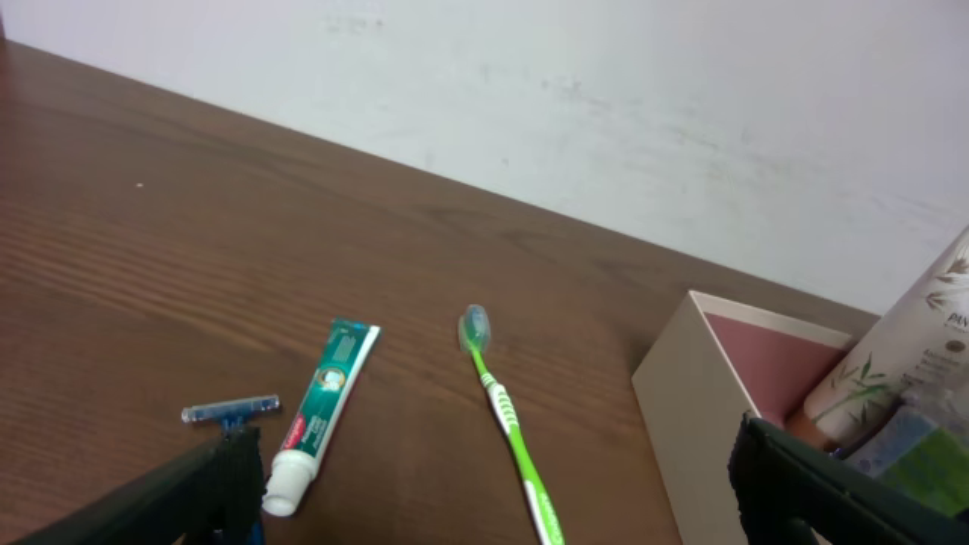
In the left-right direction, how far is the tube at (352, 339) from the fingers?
Left by 91 mm
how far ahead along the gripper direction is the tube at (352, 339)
205 mm
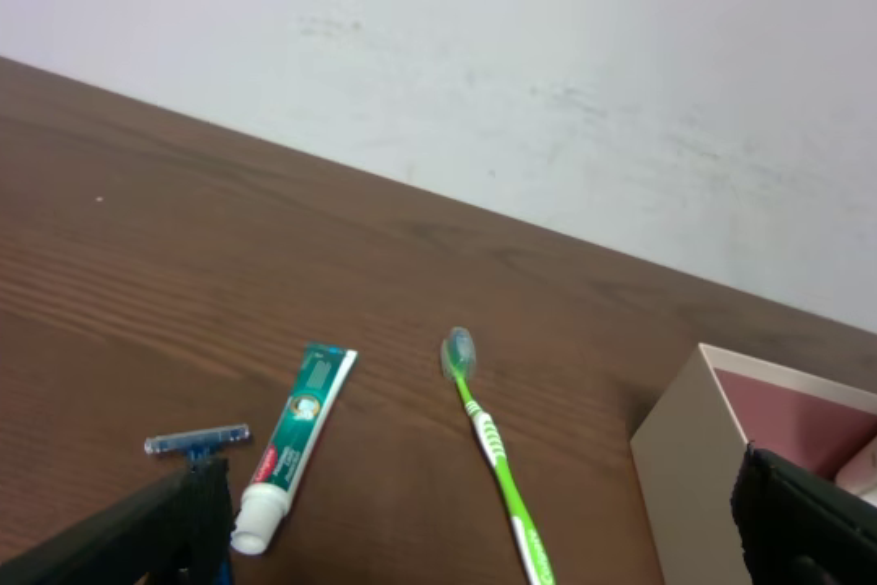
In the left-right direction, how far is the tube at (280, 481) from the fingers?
Left by 89 mm
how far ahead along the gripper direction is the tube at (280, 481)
109 mm
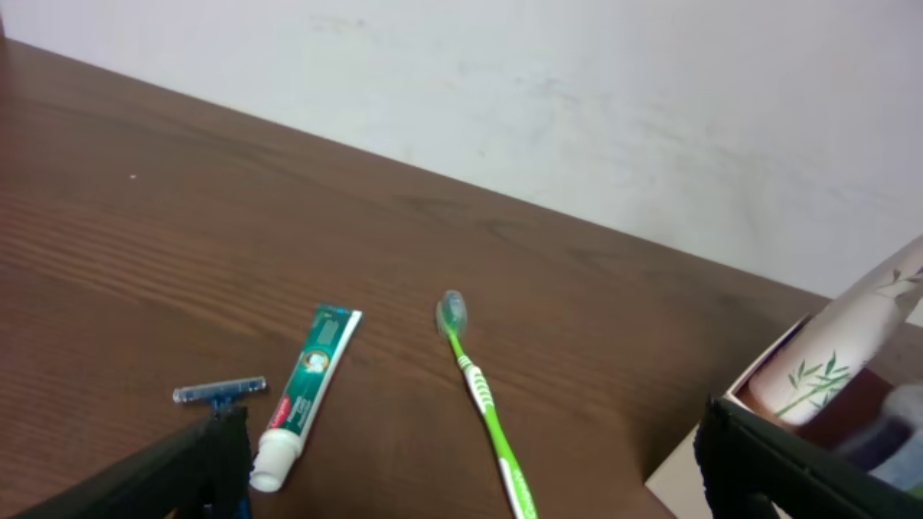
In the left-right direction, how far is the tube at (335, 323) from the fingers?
Left by 90 mm
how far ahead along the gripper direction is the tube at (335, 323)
202 mm
